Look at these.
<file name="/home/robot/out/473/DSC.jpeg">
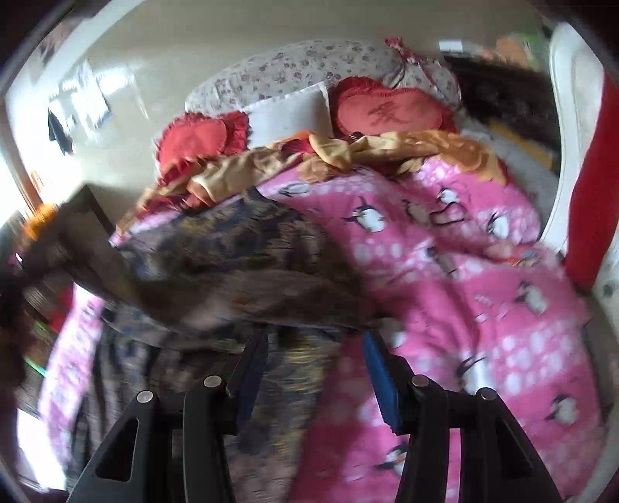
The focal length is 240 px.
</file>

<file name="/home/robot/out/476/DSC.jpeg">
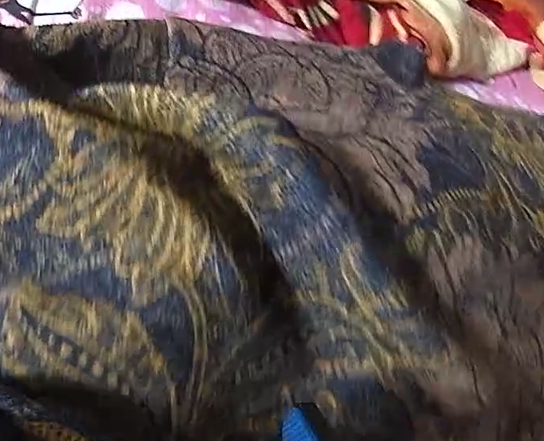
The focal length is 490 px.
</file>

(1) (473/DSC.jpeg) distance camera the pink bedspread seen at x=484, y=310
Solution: Its depth is about 196 millimeters.
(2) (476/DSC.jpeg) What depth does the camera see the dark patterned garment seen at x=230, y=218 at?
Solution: That's 145 millimeters.
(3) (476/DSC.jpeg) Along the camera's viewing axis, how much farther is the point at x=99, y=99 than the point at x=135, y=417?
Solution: About 27 millimeters.
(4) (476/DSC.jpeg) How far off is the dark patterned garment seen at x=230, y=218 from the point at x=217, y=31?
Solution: I'd say 87 millimeters.
